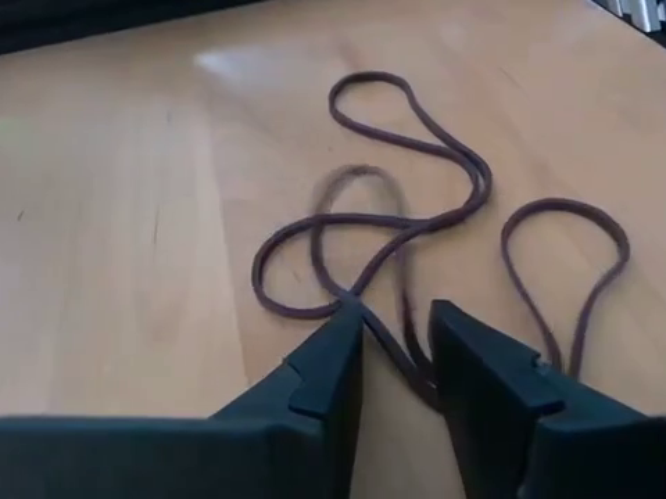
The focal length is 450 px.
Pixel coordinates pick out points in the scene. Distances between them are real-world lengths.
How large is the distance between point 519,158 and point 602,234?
39 mm

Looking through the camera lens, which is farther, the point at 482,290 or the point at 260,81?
the point at 260,81

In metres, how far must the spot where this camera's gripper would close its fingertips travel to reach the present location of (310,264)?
0.038

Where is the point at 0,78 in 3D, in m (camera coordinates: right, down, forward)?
(-0.152, -0.079, 0.213)

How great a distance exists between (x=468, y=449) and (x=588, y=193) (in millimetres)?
101

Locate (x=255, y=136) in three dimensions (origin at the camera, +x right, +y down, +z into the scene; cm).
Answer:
(-2.9, -4.3, 17.3)

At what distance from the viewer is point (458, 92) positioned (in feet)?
0.592

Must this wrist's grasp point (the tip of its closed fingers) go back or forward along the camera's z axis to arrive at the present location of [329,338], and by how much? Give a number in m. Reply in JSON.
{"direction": "back", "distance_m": 0.024}

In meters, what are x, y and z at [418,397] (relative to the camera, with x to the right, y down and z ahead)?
(0.021, 0.036, 0.108)

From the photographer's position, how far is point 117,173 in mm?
166

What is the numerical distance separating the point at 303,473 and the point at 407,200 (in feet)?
0.369

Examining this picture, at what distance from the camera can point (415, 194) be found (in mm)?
148

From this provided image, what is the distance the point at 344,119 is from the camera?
0.172m

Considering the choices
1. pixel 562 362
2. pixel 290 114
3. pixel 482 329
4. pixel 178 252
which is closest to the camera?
pixel 482 329

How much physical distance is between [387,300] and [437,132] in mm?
73

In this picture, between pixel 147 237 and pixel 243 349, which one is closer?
pixel 243 349

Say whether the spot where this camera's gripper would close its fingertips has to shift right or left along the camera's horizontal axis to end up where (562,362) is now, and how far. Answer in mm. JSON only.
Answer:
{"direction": "right", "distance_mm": 42}

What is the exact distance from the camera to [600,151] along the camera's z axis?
0.153m

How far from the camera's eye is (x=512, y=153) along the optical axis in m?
0.156

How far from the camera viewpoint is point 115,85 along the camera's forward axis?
7.95 inches

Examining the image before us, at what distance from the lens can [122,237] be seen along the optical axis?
14.7cm

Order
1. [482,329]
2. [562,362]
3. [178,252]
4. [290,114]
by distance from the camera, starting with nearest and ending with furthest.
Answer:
[482,329] → [562,362] → [178,252] → [290,114]

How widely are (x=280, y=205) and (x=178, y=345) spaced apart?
55mm

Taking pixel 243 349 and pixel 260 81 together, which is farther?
pixel 260 81

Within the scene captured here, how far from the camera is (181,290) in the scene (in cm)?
13.3

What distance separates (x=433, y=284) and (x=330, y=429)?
7.4 centimetres

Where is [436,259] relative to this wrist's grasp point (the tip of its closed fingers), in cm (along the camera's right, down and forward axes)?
(1.5, -1.7, 2.3)
